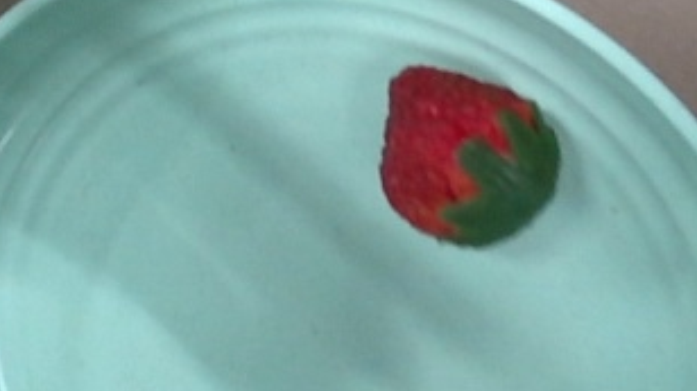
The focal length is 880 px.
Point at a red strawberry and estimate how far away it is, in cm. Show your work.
Location: (471, 152)
Edges: (386, 138), (554, 185)
Apparent span = sqrt((554 - 386)^2 + (185 - 138)^2) = 174 px
Real span ≈ 3.1 cm
Distance = focal length * real span / apparent span = 880 * 3.1 / 174 = 15.7 cm
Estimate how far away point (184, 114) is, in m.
0.19
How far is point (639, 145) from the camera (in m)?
0.16
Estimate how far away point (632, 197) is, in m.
0.17
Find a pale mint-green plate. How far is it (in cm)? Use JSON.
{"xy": [145, 265], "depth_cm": 20.2}
